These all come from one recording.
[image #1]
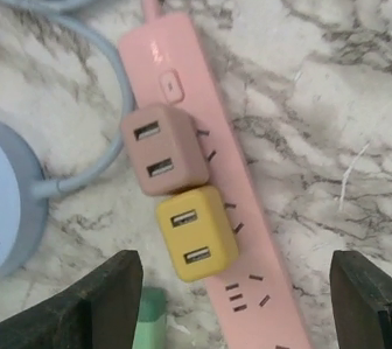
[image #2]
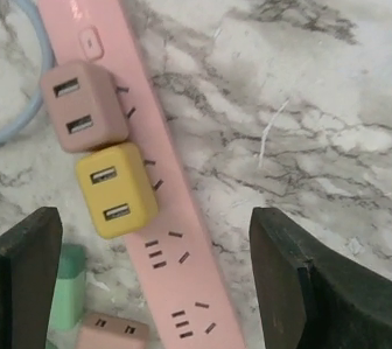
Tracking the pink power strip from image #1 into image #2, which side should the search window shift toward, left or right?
left
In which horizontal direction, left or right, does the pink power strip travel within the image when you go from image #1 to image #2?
left
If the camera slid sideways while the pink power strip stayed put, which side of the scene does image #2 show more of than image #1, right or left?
right
